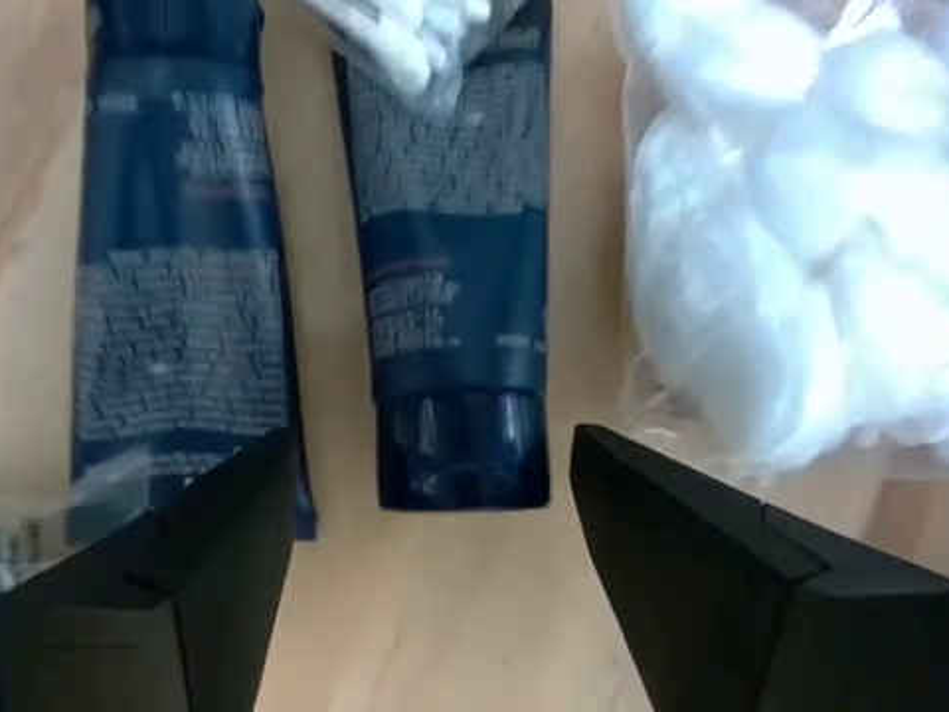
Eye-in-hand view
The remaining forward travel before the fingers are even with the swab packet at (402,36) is 26mm.
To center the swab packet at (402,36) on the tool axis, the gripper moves 8mm left and 68mm up.
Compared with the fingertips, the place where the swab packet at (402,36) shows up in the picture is higher.
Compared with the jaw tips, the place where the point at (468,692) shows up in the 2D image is lower.
